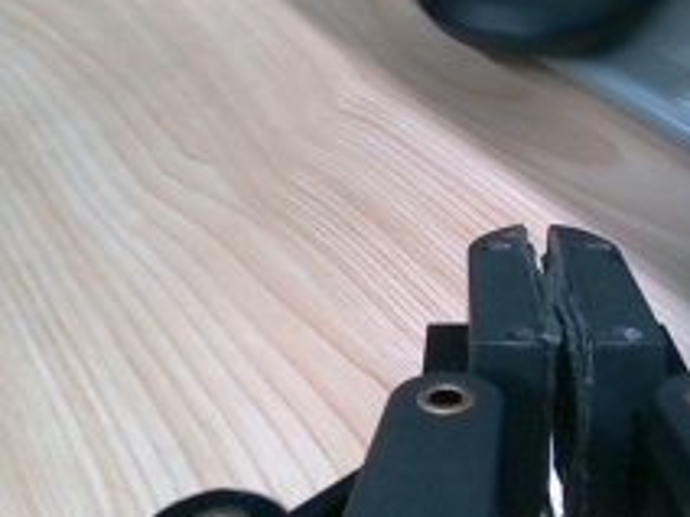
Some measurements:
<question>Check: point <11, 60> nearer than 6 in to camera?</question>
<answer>no</answer>
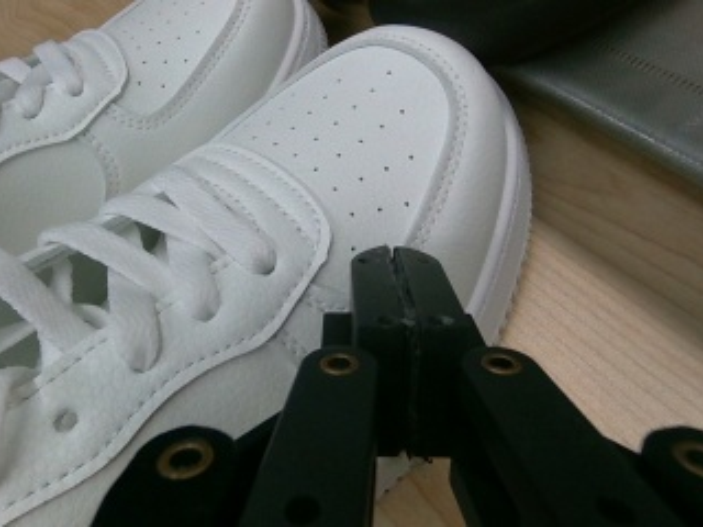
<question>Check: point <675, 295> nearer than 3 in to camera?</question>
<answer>no</answer>
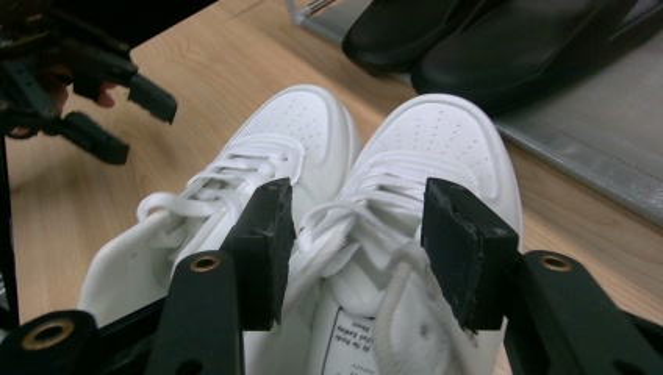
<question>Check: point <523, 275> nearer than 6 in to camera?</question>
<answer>yes</answer>
